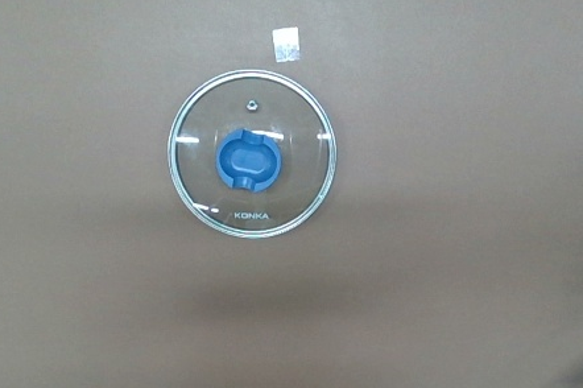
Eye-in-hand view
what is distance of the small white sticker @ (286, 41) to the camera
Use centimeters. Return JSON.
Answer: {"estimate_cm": 49.7}
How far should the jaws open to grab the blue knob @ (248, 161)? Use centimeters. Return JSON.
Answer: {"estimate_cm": 6.0}
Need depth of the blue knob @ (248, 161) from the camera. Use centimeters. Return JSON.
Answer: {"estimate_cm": 48.3}
